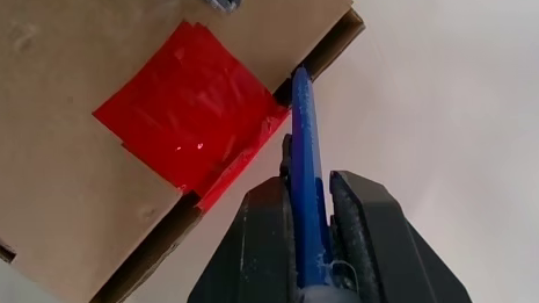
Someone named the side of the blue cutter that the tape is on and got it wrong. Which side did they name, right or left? Right.
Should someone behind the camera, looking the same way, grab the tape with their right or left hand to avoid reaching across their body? Left.
